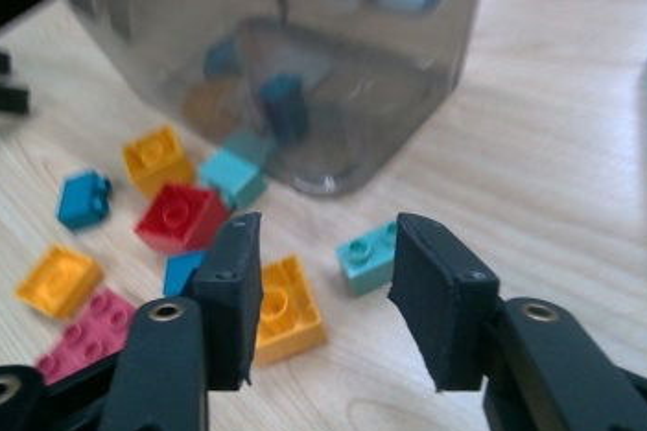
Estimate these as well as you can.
toward the orange brick at (286, 308), the camera-relative depth direction for the blue brick at (85, 199): closer
The red brick at (179, 214) lies, in relation to the orange brick at (286, 308), on the left side of it in the image.
If the pink plate at (89, 330) were picked up and set down at the teal brick at (365, 255), it would have traveled across the image to the right.
The side of the image the blue brick at (85, 199) must move toward to reach the teal brick at (365, 255) is the right.
Looking at the image, the teal brick at (365, 255) is positioned relative to the pink plate at (89, 330) in this vertical direction: up.
Along the camera's depth axis, the teal brick at (365, 255) relative to the blue brick at (85, 199) is closer.
The orange brick at (286, 308) is the target; the vertical direction the blue brick at (85, 199) needs to travel in the image is down.
